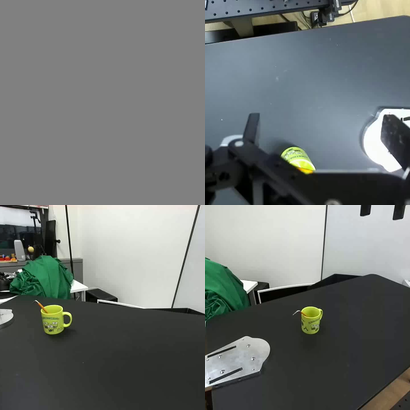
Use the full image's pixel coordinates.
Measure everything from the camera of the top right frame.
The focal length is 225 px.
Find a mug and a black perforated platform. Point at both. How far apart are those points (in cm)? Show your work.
Mug: pixel (296, 155), depth ~ 57.2 cm
Black perforated platform: pixel (229, 2), depth ~ 55.8 cm
Difference in the image plane ~ 41.9 cm
Depth difference = 57.2 - 55.8 = 1.4 cm
Straight-line distance = sqrt(difference in the image plane**2 + depth difference**2) = sqrt(41.9**2 + 1.4**2) = 41.9 cm
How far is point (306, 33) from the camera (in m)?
0.613
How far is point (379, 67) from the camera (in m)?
0.644
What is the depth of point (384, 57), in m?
0.641
